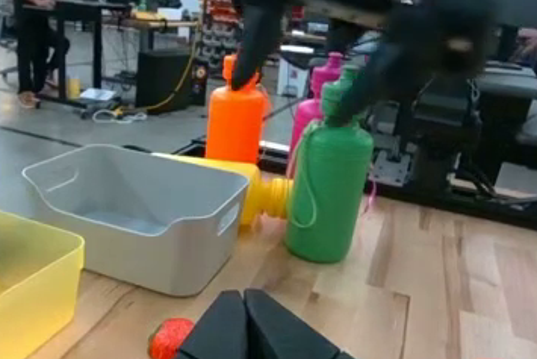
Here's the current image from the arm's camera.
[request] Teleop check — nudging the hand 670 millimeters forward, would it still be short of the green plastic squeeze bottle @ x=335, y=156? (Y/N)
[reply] N.
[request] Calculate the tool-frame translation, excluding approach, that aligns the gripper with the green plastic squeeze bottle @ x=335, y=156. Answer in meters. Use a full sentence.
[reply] The in-plane displacement from the gripper axis to the green plastic squeeze bottle @ x=335, y=156 amounts to 0.118 meters right and 0.045 meters down.
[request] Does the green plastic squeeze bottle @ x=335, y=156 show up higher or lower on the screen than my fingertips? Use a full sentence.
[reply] In the picture, the green plastic squeeze bottle @ x=335, y=156 appears higher than the fingertips.
